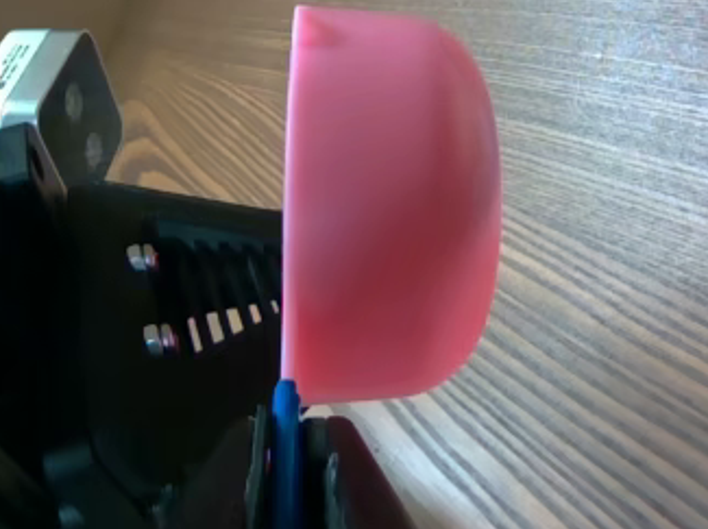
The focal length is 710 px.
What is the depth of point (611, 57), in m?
0.282
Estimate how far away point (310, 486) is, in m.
0.082
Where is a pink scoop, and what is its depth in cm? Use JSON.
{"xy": [393, 173], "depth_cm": 10.9}
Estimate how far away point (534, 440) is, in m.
0.273
